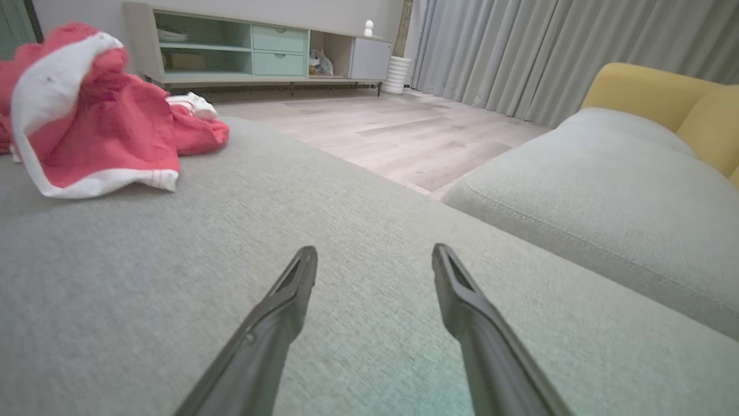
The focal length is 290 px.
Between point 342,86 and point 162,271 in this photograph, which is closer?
point 162,271

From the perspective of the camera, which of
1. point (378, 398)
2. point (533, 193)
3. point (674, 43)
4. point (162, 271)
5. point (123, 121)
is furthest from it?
point (674, 43)

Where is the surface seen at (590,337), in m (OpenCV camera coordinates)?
(0.128, 0.062, 0.161)

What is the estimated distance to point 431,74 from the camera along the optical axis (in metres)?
3.514

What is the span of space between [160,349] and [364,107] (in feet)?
8.270

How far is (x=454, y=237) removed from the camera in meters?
0.236

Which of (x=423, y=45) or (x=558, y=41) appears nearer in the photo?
(x=558, y=41)

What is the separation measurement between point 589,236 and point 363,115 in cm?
201.1

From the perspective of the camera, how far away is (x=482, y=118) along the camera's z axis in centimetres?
276.9

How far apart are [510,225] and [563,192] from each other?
10.6 cm

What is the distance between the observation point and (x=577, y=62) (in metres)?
2.629

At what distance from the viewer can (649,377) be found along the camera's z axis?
0.471ft

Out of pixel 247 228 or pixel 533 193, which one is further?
pixel 533 193

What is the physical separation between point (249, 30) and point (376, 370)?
7.194 ft

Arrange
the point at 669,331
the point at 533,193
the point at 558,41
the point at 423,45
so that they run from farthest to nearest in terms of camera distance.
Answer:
the point at 423,45
the point at 558,41
the point at 533,193
the point at 669,331

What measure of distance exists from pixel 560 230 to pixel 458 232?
0.756 feet

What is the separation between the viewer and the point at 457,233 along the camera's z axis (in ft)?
0.801

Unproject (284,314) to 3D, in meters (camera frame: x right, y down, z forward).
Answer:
(-0.023, 0.023, 0.077)

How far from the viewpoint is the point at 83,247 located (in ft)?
0.535

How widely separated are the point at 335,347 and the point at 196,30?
2.375m

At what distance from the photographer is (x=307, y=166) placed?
1.047ft

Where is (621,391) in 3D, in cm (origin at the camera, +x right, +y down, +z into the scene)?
(12.3, 7.8, 13.3)

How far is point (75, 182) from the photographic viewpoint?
0.202 m
